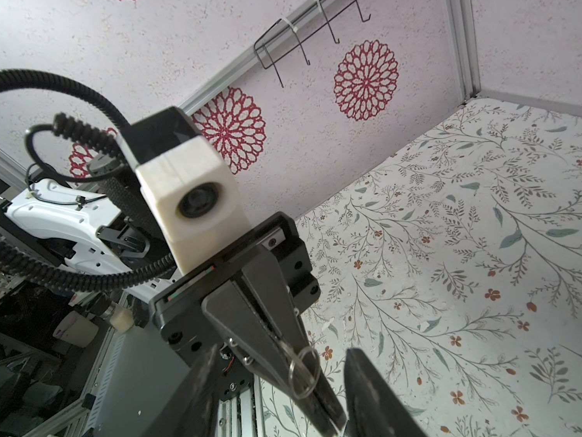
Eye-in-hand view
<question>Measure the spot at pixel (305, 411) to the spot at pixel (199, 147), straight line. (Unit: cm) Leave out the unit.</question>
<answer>11.0</answer>
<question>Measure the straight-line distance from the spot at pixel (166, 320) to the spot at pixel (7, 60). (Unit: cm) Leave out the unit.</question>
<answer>67.5</answer>
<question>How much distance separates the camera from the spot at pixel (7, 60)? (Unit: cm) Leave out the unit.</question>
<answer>47.8</answer>
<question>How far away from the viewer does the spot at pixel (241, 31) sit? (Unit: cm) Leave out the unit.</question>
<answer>54.1</answer>
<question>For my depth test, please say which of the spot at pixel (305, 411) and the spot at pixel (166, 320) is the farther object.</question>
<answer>spot at pixel (166, 320)</answer>
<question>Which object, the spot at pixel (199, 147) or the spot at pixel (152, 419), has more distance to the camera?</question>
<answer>spot at pixel (152, 419)</answer>
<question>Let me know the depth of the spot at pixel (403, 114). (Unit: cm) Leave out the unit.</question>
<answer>71.9</answer>
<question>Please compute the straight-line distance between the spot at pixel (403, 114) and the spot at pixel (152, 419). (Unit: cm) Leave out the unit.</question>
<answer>90.0</answer>
